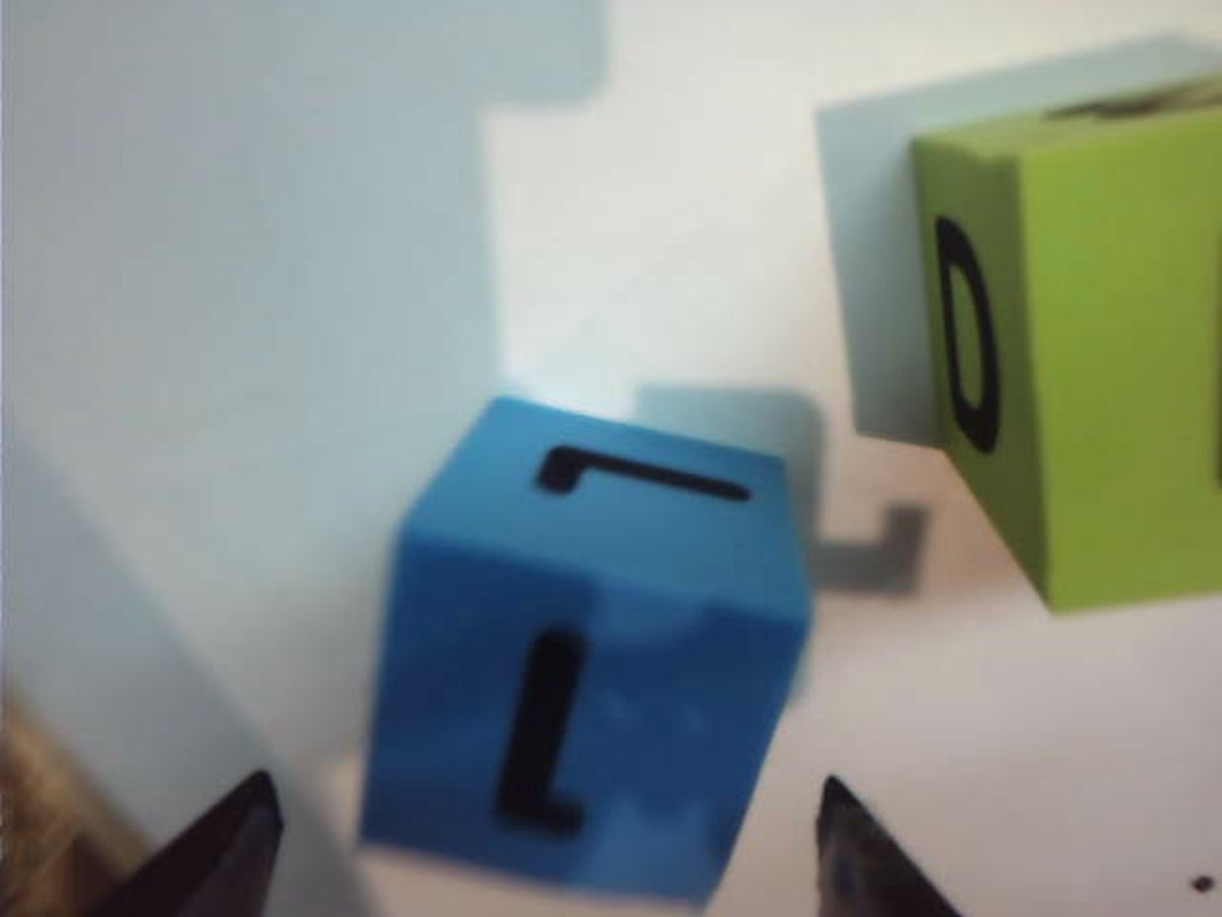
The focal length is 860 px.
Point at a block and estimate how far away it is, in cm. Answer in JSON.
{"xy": [600, 610], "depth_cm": 10.7}
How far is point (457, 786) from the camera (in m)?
0.118
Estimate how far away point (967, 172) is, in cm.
10.5
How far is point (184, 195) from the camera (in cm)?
14.6
